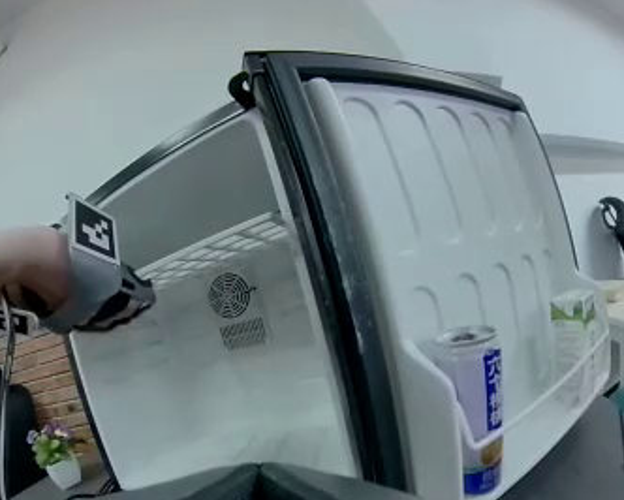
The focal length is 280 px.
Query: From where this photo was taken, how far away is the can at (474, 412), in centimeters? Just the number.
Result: 16.8
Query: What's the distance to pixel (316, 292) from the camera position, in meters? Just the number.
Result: 0.214
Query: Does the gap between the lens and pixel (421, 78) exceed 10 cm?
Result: Yes.
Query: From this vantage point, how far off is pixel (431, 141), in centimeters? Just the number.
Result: 28.5
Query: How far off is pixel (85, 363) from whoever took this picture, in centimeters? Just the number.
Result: 31.5
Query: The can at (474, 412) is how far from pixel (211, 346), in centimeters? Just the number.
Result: 44.6
